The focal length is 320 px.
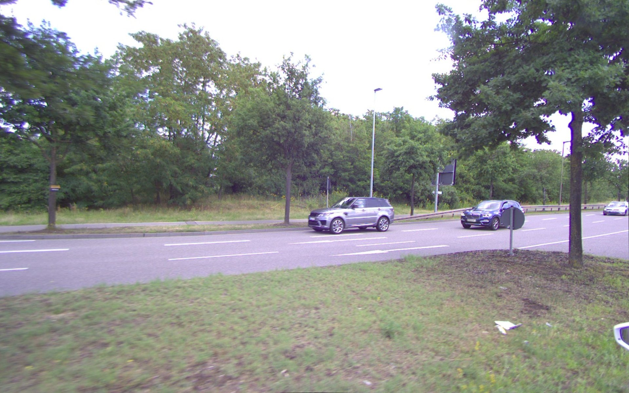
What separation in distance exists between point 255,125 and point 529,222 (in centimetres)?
1927

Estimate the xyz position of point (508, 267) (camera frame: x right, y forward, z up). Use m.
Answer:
(4.17, 7.03, -1.44)

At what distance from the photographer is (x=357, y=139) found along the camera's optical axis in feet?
114

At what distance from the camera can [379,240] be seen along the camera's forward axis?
1258 cm

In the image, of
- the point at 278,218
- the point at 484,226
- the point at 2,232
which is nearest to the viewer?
the point at 2,232

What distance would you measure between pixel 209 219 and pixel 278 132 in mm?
7319

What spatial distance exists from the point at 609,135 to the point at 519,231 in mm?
10679

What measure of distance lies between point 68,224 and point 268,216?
36.1 ft

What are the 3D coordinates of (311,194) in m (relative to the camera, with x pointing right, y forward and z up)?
(-0.59, 33.96, 0.46)

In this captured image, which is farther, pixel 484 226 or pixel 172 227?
pixel 484 226

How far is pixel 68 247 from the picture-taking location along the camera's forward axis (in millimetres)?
10399

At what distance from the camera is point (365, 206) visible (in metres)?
16.6

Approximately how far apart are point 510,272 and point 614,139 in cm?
372

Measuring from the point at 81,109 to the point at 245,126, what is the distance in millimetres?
13206

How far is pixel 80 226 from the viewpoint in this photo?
49.8 ft

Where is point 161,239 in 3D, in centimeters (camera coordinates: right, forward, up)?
(-608, 1261, -153)

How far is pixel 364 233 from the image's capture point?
15537 millimetres

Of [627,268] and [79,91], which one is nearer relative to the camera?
[79,91]

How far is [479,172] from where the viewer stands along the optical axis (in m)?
34.6

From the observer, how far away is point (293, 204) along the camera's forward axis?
97.3 ft

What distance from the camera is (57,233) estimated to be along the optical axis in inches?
520

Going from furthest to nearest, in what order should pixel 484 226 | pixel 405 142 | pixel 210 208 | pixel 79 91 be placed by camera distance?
1. pixel 210 208
2. pixel 405 142
3. pixel 484 226
4. pixel 79 91
